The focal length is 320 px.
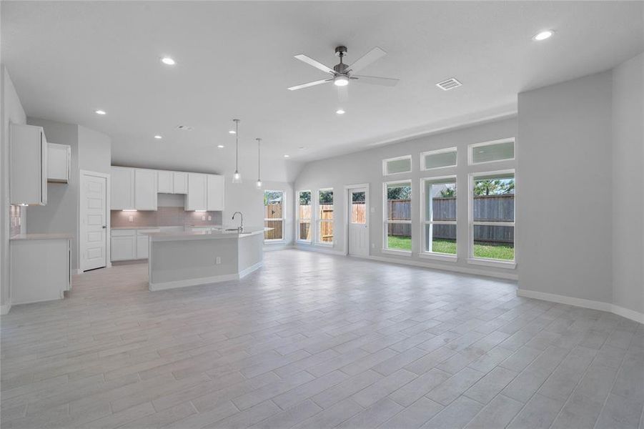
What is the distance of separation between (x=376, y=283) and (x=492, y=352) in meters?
2.82

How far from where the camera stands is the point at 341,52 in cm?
329

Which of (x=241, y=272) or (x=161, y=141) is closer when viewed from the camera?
(x=241, y=272)

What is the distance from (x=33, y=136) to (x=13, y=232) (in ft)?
5.39

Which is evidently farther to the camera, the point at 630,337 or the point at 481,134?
the point at 481,134

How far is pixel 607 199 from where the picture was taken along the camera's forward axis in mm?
4039

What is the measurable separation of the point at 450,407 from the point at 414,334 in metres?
1.20

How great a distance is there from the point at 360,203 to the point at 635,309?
6.22m

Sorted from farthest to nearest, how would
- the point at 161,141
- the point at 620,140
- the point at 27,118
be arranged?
the point at 161,141 > the point at 27,118 > the point at 620,140

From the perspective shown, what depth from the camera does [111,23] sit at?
2.96m

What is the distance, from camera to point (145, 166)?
28.3 ft

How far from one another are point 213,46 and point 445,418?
3801 mm

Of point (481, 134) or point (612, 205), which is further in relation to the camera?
point (481, 134)

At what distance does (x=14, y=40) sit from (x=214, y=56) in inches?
77.3

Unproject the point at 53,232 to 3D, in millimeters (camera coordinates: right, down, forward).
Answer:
(-5091, 345, 6078)

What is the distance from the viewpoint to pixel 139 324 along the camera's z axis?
3568 millimetres

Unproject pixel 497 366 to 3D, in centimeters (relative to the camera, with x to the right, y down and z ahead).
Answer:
(141, 122, 258)

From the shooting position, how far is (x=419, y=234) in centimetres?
750

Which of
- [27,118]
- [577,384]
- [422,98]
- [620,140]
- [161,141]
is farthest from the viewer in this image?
[161,141]

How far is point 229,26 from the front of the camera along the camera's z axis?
301cm

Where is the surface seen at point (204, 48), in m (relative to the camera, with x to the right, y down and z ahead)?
(-1.25, -1.76, 3.41)

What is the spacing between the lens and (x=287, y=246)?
1123cm

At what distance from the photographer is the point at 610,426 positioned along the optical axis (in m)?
1.89
